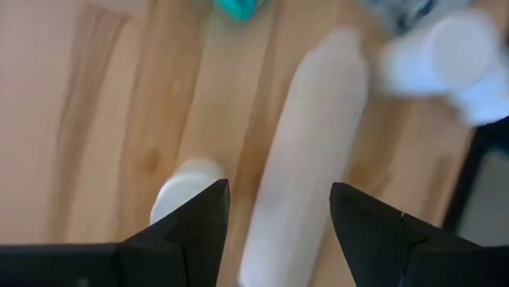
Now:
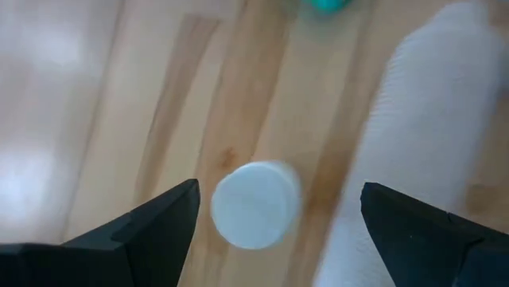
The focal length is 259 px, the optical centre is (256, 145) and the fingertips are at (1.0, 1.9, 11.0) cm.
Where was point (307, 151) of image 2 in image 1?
[229, 146]
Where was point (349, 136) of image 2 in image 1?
[265, 133]
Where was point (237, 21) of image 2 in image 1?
[148, 19]
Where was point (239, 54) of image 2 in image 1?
[155, 54]
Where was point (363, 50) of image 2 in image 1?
[271, 58]
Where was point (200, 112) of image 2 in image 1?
[118, 113]
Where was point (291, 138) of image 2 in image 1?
[213, 136]
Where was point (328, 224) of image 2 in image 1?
[251, 209]
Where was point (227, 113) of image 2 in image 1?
[147, 115]
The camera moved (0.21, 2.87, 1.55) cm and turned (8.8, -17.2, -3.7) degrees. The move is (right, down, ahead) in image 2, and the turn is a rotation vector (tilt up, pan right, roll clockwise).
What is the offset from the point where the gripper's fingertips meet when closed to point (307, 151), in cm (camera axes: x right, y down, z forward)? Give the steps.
Match in image 1: (229, 146)
Lens distortion: small
With the camera's turn undone = (229, 146) rotated by (-8.8, 17.2, 3.7) degrees = (306, 187)
Disparity in y = 187 − 151 = 36 px
Pixels from centre = 187 − 145 = 42 px
Depth = (focal length × move down − pixels from centre × move ahead) / disparity = (259 × 2.87 − 42 × 1.55) / 36 = (743.33 − 65.1) / 36 = 678.23 / 36 = 18.8 cm
Right of the camera = (x − centre x) × depth / focal length = (307 − 256) × 18.8 / 259 = 3.7 cm
Down from the camera = (y − centre y) × depth / focal length = (151 − 145) × 18.8 / 259 = 0.4 cm
From the fingertips = (right, down, depth) − fingertips = (3.7, 0.4, 18.8) − (1.0, 1.9, 11.0) = (2.7, -1.5, 7.8) cm
Would closing now pinch that exact spot? no
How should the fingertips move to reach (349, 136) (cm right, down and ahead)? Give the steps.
Match in image 1: (265, 133)
Lens distortion: small
With the camera's turn undone = (265, 133) rotated by (-8.8, 17.2, 3.7) degrees = (346, 177)
Disparity in y = 177 − 136 = 41 px
Pixels from centre = 177 − 145 = 32 px
Depth = (focal length × move down − pixels from centre × move ahead) / disparity = (259 × 2.87 − 32 × 1.55) / 41 = (743.33 − 49.6) / 41 = 693.73 / 41 = 16.9 cm
Right of the camera = (x − centre x) × depth / focal length = (349 − 256) × 16.9 / 259 = 6.1 cm
Down from the camera = (y − centre y) × depth / focal length = (136 − 145) × 16.9 / 259 = -0.6 cm
From the fingertips = (right, down, depth) − fingertips = (6.1, -0.6, 16.9) − (1.0, 1.9, 11.0) = (5.1, -2.5, 5.9) cm
Would closing now pinch that exact spot? no
